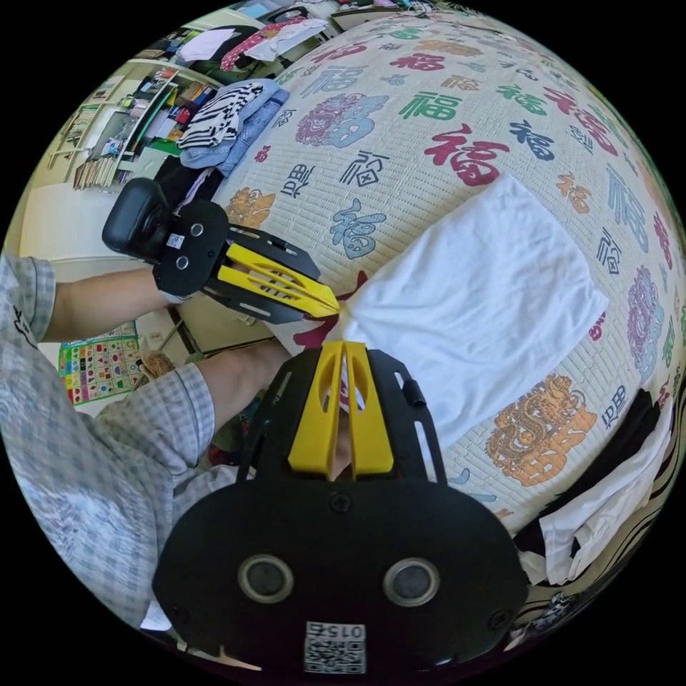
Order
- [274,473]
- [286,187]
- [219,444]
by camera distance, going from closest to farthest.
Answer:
[274,473] < [286,187] < [219,444]

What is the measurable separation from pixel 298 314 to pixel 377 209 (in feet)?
0.557

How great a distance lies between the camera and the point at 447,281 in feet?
0.530

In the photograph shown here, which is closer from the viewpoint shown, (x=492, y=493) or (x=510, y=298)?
(x=510, y=298)

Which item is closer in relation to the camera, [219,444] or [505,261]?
[505,261]

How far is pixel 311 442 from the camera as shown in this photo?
6.6 cm

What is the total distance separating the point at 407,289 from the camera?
0.556 ft

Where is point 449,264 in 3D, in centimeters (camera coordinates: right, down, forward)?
(9.5, -7.7, 15.8)

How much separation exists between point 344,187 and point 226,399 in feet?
1.245

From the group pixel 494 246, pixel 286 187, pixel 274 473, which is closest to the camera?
pixel 274 473

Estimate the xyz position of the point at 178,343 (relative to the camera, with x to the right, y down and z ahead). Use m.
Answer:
(-1.253, -0.051, 1.205)

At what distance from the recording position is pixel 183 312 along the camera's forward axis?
4.267 feet

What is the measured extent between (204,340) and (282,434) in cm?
145.2

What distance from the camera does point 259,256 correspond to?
0.138 m

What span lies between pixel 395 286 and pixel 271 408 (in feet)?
0.473

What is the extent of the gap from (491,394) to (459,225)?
0.562ft

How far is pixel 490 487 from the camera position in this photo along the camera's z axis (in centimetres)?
19.9

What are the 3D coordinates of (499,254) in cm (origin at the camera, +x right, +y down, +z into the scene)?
(14.3, -8.8, 14.1)

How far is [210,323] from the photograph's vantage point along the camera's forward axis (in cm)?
111.6

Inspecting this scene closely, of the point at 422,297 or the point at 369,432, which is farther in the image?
the point at 422,297

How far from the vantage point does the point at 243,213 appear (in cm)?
31.2

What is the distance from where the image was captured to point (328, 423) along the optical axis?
0.237 feet

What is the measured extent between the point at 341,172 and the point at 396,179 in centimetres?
8.6
